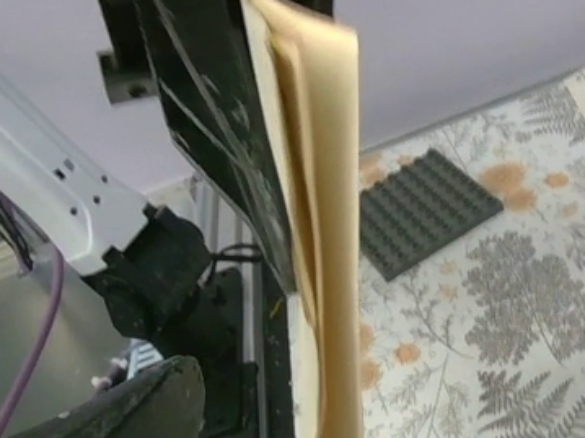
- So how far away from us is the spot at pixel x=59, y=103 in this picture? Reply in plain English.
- It's about 838 millimetres away.
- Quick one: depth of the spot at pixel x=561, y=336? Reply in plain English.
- Roughly 496 millimetres from the viewpoint.
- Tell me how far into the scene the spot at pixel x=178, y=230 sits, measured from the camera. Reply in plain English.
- Close to 571 millimetres.
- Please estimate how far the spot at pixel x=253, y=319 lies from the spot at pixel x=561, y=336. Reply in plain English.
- Roughly 285 millimetres.
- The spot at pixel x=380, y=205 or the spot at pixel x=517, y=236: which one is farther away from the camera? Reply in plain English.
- The spot at pixel x=380, y=205 is the more distant one.
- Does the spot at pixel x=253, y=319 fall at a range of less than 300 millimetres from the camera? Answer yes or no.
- No.
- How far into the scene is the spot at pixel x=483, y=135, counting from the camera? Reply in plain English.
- The camera is 721 millimetres from the spot at pixel x=483, y=135.
